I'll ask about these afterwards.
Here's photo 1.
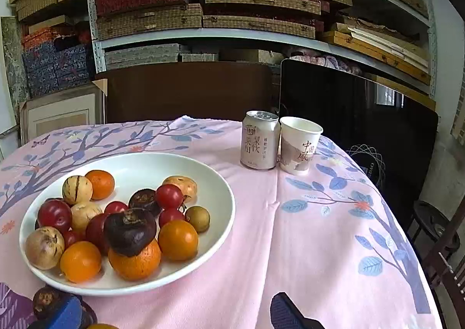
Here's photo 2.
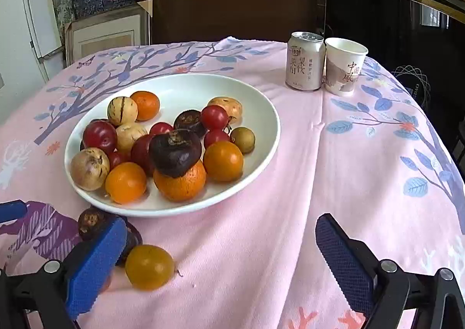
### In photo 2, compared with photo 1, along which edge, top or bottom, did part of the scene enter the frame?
bottom

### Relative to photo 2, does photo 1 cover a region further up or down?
up

